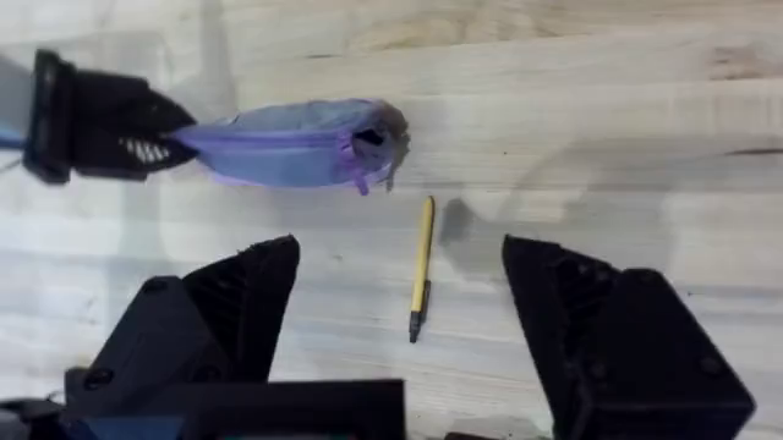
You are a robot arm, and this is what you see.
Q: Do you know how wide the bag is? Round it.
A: ~3 in
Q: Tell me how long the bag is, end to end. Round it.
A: ~8 in
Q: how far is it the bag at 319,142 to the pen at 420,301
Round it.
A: ~7 in
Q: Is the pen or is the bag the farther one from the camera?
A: the pen
